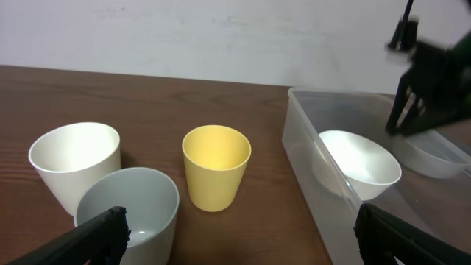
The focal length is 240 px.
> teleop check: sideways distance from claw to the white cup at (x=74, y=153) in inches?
7.2 inches left.
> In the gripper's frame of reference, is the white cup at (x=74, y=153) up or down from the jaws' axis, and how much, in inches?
2.6 inches down.
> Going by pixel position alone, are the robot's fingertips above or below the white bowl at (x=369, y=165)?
Below.
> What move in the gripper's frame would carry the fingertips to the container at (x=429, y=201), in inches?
11.4 inches right, then 7.0 inches down, then 8.1 inches forward.
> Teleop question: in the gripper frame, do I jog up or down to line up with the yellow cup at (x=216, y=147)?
Down.
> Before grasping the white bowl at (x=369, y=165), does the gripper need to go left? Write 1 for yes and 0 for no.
0
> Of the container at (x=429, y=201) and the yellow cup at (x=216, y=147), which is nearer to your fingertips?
The yellow cup.
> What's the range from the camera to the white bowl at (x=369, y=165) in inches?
Roughly 14.3 inches.
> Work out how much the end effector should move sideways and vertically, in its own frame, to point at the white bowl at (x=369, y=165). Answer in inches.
7.9 inches right, then 5.2 inches down.
